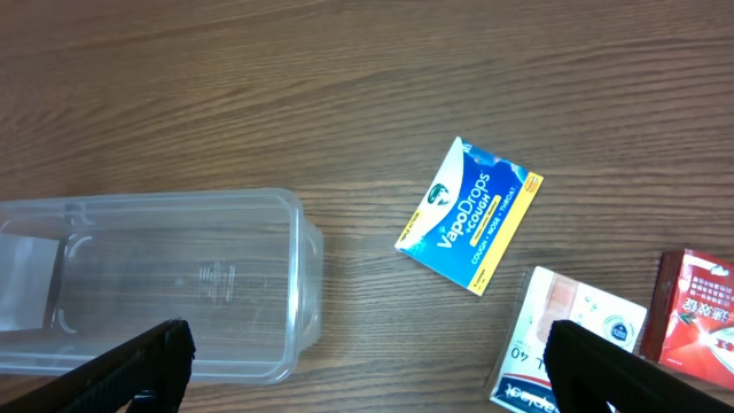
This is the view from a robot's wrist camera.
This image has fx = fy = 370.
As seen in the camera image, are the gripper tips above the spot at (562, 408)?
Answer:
Yes.
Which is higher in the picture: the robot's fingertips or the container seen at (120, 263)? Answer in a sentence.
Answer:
The container seen at (120, 263) is higher in the picture.
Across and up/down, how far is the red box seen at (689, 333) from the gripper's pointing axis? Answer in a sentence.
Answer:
In the end effector's frame, pointing the fingers straight at the red box seen at (689, 333) calls for a shift of 0.233 m right and 0.123 m down.
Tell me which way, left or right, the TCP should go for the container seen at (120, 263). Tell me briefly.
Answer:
The container? left.
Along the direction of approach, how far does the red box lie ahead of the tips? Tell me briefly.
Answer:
The red box: 0.133 m.
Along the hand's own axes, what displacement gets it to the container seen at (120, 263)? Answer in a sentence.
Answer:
It's 0.260 m left, 0.148 m down and 0.258 m forward.
